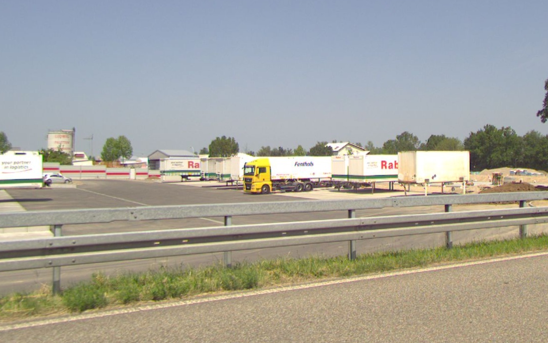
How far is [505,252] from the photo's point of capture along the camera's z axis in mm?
7438

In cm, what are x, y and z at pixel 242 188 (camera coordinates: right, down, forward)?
(-339, 181, 5592)

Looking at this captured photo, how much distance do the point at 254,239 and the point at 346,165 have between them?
4903 cm

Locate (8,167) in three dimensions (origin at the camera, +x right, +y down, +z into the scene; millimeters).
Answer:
(-23081, -348, 45123)

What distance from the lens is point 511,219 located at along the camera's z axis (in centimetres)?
869

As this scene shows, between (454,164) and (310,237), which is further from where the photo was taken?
(454,164)

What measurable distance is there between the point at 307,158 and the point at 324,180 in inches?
243

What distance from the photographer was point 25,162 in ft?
150

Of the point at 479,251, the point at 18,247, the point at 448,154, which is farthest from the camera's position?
the point at 448,154

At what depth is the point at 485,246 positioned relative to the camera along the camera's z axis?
761 centimetres

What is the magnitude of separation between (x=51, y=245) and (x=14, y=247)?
1221 millimetres

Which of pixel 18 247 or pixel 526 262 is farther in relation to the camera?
pixel 18 247

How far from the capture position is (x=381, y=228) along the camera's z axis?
734 centimetres

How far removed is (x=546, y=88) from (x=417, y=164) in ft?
40.7

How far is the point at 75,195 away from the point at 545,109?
4252cm

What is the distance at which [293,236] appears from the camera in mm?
6643

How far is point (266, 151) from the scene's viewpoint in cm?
6338

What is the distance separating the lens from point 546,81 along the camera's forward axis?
37200mm

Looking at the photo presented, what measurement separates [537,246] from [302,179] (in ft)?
163

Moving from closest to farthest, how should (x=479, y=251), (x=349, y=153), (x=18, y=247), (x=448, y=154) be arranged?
(x=479, y=251)
(x=18, y=247)
(x=448, y=154)
(x=349, y=153)

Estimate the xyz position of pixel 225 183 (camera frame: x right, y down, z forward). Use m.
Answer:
(-6.19, 1.49, 65.87)

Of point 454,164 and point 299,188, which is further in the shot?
point 299,188

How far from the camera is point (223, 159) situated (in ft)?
210
